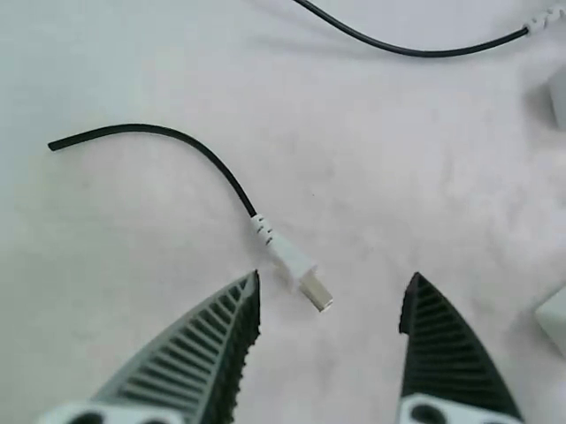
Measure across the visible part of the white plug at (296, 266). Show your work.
Actual span ≈ 5.1 cm
Opposite edges: (252, 222), (332, 302)
Apparent span = √((332 - 252)² + (302 - 222)²) = 113 px
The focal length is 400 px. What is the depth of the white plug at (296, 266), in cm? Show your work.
Distance from the camera = focal length × actual span / apparent span = 400 × 5.1 / 113 = 18.1 cm
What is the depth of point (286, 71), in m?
0.209
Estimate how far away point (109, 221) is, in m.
0.199
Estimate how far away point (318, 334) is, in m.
0.183
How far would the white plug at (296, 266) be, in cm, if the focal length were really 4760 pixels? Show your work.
Distance from the camera = focal length × actual span / apparent span = 4760 × 5.1 / 113 = 214.8 cm
